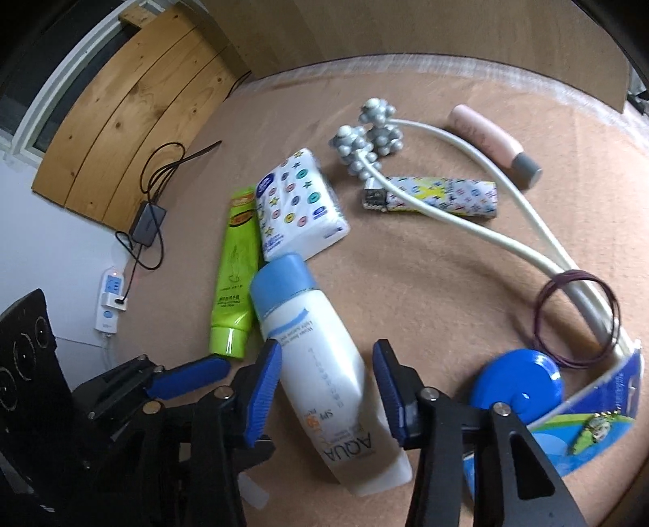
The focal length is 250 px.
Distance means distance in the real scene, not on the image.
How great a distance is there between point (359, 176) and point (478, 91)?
0.142m

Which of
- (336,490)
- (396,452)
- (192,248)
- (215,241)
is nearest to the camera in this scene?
(396,452)

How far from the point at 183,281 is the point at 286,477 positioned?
0.221 meters

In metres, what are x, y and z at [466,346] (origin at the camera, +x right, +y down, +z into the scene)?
(0.072, 0.033, 0.110)

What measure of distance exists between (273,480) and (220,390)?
4.81 inches

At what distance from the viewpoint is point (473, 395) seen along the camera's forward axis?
9.3cm

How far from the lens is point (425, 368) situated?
117 mm

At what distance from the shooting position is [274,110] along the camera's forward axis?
0.261 m

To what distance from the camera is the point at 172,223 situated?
0.309 m

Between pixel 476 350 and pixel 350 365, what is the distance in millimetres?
65

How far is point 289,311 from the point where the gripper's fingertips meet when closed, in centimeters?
2.9

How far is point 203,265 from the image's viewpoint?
0.234 meters

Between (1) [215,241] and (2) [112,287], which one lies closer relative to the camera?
(1) [215,241]

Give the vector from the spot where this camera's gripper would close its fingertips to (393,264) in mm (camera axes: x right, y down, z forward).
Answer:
(38, -46, 12)

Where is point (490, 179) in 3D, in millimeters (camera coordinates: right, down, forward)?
(103, -64, 122)

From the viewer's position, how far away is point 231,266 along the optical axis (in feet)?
0.627

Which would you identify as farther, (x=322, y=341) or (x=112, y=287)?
(x=112, y=287)

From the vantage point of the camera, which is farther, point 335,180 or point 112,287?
point 112,287

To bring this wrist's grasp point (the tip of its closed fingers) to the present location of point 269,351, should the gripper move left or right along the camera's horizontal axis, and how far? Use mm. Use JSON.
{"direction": "left", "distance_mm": 26}

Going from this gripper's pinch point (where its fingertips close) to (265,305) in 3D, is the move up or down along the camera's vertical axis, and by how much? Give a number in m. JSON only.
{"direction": "up", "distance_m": 0.023}

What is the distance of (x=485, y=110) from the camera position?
13.0 cm

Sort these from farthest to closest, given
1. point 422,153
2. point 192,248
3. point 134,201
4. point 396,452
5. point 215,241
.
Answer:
1. point 134,201
2. point 192,248
3. point 215,241
4. point 422,153
5. point 396,452

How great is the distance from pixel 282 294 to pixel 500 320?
0.118 metres

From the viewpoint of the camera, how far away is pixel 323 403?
0.110m

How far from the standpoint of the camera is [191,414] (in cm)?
6.7

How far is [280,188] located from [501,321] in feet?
0.519

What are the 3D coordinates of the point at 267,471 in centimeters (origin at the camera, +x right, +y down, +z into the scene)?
(-4.2, 13.9, 14.1)
